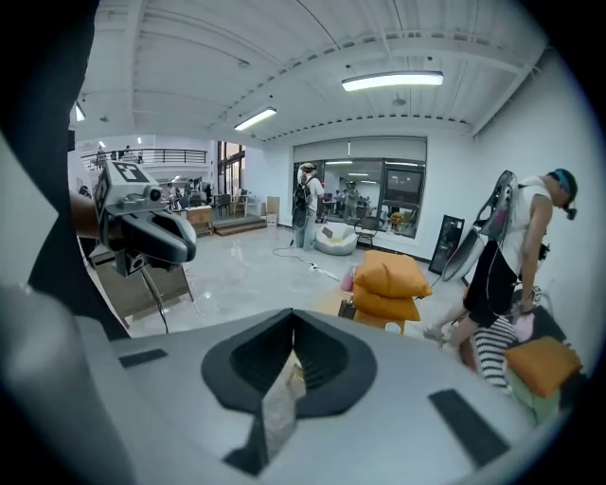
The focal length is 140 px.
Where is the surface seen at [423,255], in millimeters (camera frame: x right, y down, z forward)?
(2681, 268, 2439)

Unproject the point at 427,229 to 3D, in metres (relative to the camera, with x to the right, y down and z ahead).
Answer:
(2.670, -0.266, 2.322)

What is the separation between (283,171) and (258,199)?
54.97 inches

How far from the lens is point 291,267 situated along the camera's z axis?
7.172 feet

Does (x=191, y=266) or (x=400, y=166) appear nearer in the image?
(x=191, y=266)

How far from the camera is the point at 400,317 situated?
0.599m

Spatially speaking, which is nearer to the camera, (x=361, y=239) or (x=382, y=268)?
(x=382, y=268)

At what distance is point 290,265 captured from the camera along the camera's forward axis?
2.241 m

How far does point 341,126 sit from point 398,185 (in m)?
1.969

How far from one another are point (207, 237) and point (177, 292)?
2659 millimetres

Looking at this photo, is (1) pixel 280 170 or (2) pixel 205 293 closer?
(2) pixel 205 293

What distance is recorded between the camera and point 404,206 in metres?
2.732

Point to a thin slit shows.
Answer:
(289,366)

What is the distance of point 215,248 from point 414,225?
4352 millimetres

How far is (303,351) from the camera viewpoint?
0.288 feet

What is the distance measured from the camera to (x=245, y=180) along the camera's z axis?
5.097 meters

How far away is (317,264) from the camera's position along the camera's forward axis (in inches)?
90.99

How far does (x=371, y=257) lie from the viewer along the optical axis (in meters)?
0.802
